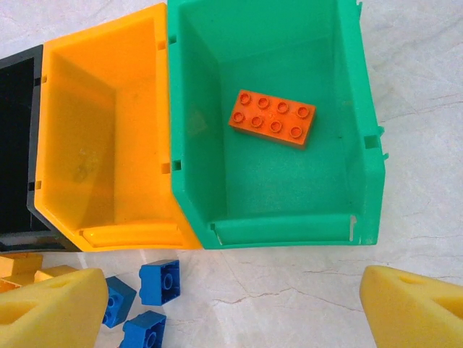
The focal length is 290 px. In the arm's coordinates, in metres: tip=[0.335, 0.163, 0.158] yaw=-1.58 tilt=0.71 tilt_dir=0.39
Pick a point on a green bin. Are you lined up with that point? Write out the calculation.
Green bin: pixel (282, 230)
Where the gripper would land, going straight down: (289, 249)
Offset right in the picture ≈ 0.001 m
Offset up in the picture ≈ 0.015 m
Picture right, in the arm's axes = (cos(yaw), sin(yaw)) = (cos(-1.58), sin(-1.58)) = (-0.009, -1.000)
Picture up, in the arm's axes = (-sin(yaw), cos(yaw)) = (1.000, -0.009)
Move = offset right * picture right + offset up * picture up = 0.001 * (-0.009, -1.000) + 0.015 * (1.000, -0.009) = (0.015, -0.001) m
Target = tip + move = (0.335, 0.163) + (0.015, -0.001) = (0.350, 0.162) m
Distance to move = sqrt(0.015^2 + (-0.001)^2) = 0.015 m
Lined up (within 0.02 m)? 0.015 < 0.02, so yes
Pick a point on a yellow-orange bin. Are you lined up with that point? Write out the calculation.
Yellow-orange bin: pixel (94, 145)
Where the gripper would land, going straight down: (289, 249)
Offset right in the picture ≈ -0.174 m
Offset up in the picture ≈ 0.096 m
Picture right, in the arm's axes = (cos(yaw), sin(yaw)) = (cos(-1.58), sin(-1.58)) = (-0.009, -1.000)
Picture up, in the arm's axes = (-sin(yaw), cos(yaw)) = (1.000, -0.009)
Move = offset right * picture right + offset up * picture up = -0.174 * (-0.009, -1.000) + 0.096 * (1.000, -0.009) = (0.098, 0.173) m
Target = tip + move = (0.335, 0.163) + (0.098, 0.173) = (0.433, 0.336) m
Distance to move = sqrt(0.098^2 + 0.173^2) = 0.199 m
Lined up (within 0.02 m)? 0.199 >= 0.02, so no
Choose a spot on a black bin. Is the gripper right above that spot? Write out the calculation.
Black bin: pixel (18, 145)
Where the gripper would land, going straight down: (289, 249)
Offset right in the picture ≈ -0.296 m
Offset up in the picture ≈ 0.112 m
Picture right, in the arm's axes = (cos(yaw), sin(yaw)) = (cos(-1.58), sin(-1.58)) = (-0.009, -1.000)
Picture up, in the arm's axes = (-sin(yaw), cos(yaw)) = (1.000, -0.009)
Move = offset right * picture right + offset up * picture up = -0.296 * (-0.009, -1.000) + 0.112 * (1.000, -0.009) = (0.115, 0.295) m
Target = tip + move = (0.335, 0.163) + (0.115, 0.295) = (0.450, 0.458) m
Distance to move = sqrt(0.115^2 + 0.295^2) = 0.317 m
Lined up (within 0.02 m)? 0.317 >= 0.02, so no
